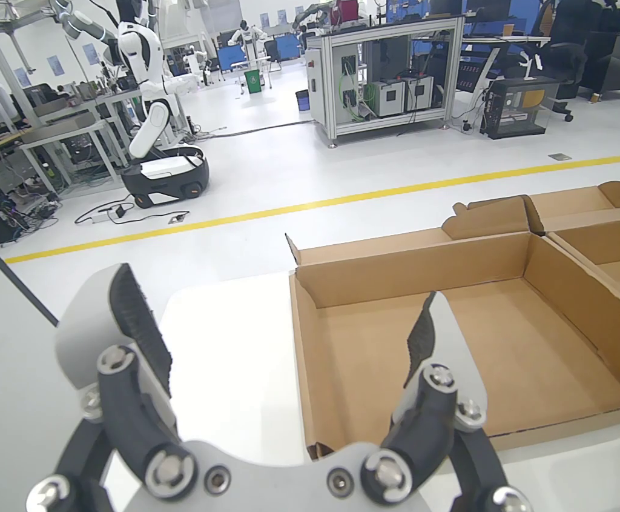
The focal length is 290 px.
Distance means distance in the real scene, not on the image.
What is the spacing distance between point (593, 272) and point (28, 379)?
76.9cm

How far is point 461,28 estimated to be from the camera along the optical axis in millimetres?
2562

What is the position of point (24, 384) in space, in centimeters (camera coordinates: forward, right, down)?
(37.2, -44.2, 19.7)

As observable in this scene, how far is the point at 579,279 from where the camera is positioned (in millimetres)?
330

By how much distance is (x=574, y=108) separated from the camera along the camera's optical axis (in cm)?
313.4

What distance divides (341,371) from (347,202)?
1832 millimetres

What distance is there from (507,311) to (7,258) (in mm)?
3288

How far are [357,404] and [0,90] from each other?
4.794m

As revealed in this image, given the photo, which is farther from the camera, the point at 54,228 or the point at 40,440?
the point at 54,228

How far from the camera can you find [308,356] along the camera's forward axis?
27.7 centimetres

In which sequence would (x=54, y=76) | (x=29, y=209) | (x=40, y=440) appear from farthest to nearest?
(x=54, y=76) → (x=29, y=209) → (x=40, y=440)

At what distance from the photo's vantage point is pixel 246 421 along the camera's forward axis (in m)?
0.300

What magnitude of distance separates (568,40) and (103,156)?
4.741 m

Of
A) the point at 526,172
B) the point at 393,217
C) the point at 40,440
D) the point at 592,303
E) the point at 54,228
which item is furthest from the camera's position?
the point at 54,228

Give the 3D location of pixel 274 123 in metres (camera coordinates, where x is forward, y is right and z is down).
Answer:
(3.939, -0.473, -1.764)

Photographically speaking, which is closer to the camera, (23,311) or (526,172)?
(23,311)

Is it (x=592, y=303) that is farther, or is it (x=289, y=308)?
(x=289, y=308)

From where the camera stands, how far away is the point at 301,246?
1.743 m

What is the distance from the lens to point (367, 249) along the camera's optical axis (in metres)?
0.614

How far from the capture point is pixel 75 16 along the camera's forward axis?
7.357 ft

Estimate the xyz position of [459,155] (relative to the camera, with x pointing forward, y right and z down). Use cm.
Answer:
(247.2, 118.8, -80.0)

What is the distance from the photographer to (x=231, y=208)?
2212 millimetres

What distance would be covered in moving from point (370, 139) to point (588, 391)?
118.67 inches
